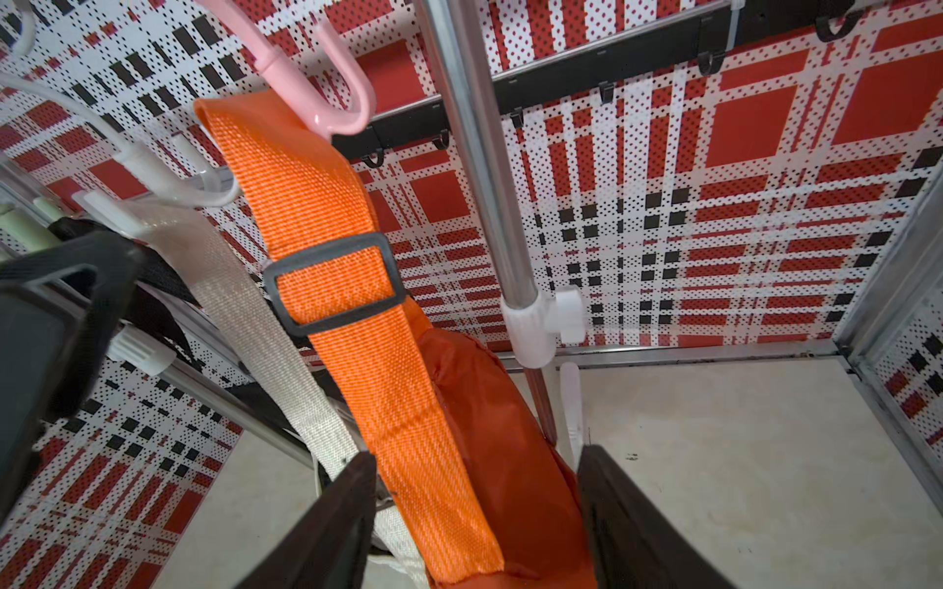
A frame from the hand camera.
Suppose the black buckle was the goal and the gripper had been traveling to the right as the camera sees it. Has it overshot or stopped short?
overshot
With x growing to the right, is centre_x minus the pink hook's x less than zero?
no
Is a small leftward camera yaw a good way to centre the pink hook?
yes
